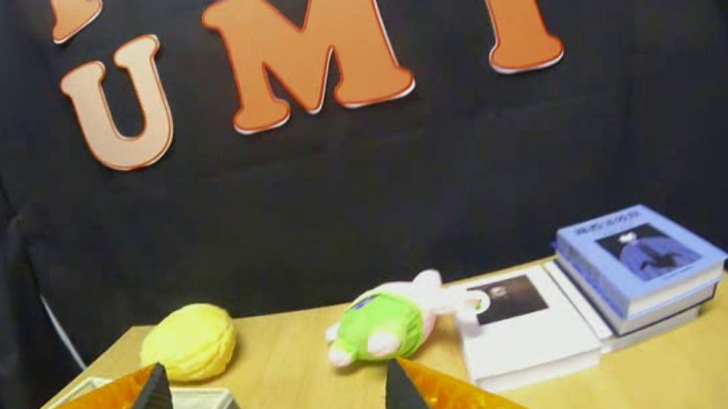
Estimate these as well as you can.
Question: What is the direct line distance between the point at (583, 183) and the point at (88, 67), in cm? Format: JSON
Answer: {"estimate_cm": 110.0}

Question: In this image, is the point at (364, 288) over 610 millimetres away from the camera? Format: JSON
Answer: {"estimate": true}

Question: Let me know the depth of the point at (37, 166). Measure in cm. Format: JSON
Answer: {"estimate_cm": 87.1}

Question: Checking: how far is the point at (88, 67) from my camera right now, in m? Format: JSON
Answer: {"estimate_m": 0.798}

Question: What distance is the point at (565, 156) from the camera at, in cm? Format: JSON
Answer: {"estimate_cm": 77.6}

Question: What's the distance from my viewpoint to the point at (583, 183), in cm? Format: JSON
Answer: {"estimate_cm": 78.5}

